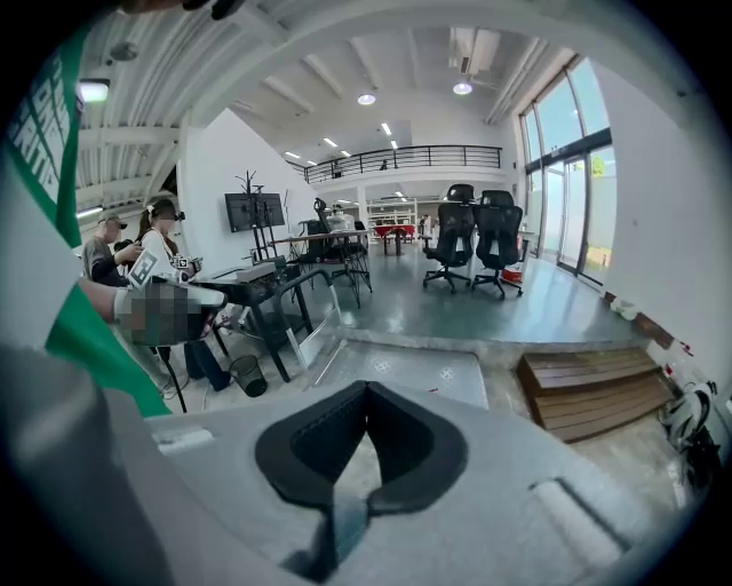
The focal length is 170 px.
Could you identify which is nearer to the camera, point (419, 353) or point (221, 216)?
point (419, 353)

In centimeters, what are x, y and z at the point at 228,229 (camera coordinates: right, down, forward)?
(-241.6, -118.8, 241.5)

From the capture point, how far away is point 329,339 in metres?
1.127

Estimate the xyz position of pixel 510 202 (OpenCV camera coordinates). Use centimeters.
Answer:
(131.5, -87.3, 118.1)

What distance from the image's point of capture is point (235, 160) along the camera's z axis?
7.206 ft

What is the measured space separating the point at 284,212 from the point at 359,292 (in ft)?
9.358

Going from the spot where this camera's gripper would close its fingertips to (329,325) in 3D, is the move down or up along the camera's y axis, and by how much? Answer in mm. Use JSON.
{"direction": "down", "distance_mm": 135}

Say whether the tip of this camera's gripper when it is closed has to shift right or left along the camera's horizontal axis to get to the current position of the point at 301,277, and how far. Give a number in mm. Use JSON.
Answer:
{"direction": "left", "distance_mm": 356}

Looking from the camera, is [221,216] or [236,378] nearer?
[236,378]

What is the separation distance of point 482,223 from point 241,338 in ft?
10.040

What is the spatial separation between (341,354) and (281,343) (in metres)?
0.461

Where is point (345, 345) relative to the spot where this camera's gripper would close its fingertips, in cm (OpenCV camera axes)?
(-16.3, 33.9, 127.2)

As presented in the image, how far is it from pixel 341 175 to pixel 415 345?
7080 mm

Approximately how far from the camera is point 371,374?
3.544 feet

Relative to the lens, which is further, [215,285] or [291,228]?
[291,228]

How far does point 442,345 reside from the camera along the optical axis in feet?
3.962

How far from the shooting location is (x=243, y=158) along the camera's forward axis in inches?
92.01

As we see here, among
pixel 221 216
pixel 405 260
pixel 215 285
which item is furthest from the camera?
pixel 405 260

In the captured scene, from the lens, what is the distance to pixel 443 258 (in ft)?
5.987

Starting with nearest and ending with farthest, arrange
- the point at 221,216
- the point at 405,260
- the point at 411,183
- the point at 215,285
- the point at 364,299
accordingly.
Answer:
1. the point at 215,285
2. the point at 364,299
3. the point at 221,216
4. the point at 405,260
5. the point at 411,183

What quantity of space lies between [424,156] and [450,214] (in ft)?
17.620

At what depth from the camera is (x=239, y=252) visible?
268.2 centimetres

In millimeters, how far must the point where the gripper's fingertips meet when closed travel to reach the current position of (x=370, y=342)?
1323

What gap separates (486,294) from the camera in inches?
70.30

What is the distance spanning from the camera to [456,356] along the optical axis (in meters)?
1.139

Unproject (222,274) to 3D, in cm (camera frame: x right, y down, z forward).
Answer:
(-125.2, -20.3, 123.3)

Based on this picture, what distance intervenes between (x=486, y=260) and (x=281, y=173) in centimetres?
459.8
